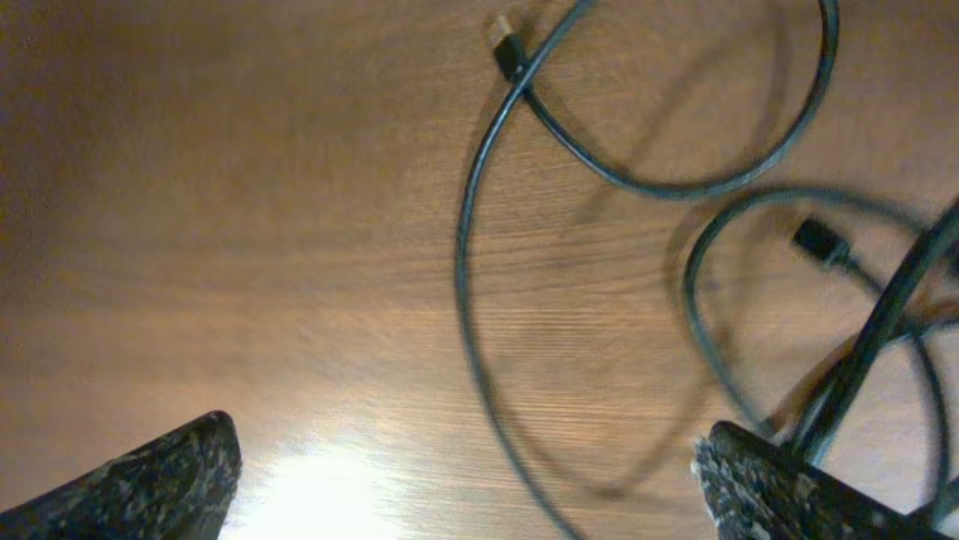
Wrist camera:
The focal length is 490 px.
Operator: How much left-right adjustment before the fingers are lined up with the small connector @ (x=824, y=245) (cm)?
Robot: right by 15.4 centimeters
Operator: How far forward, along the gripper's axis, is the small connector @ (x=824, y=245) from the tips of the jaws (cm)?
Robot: approx. 12.7 centimeters
